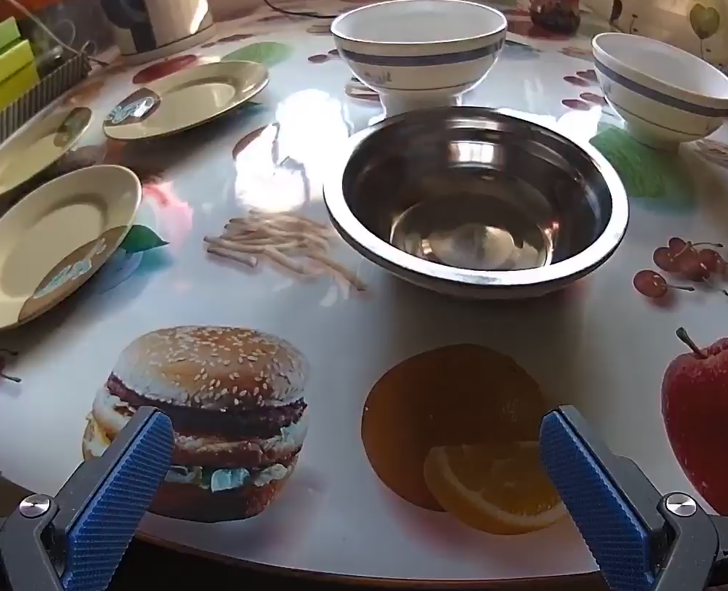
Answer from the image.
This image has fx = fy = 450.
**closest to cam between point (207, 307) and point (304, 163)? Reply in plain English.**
In this photo, of point (207, 307) and point (304, 163), the one closer to the camera is point (207, 307).

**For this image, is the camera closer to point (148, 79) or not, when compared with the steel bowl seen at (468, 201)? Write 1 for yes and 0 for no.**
0

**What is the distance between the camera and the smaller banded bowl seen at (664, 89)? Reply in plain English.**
The picture puts the smaller banded bowl seen at (664, 89) at a depth of 19.6 cm.

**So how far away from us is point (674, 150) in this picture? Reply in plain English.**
The depth at point (674, 150) is 25.1 cm.

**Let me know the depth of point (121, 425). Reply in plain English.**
Judging by eye, point (121, 425) is 15.5 cm from the camera.

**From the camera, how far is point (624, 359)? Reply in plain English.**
The distance between the lens and point (624, 359) is 15.6 cm.

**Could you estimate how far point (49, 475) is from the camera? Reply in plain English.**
From the lens, point (49, 475) is about 14.0 cm away.

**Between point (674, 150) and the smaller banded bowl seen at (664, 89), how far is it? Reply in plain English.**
The direct distance between the smaller banded bowl seen at (664, 89) and point (674, 150) works out to 7.5 cm.

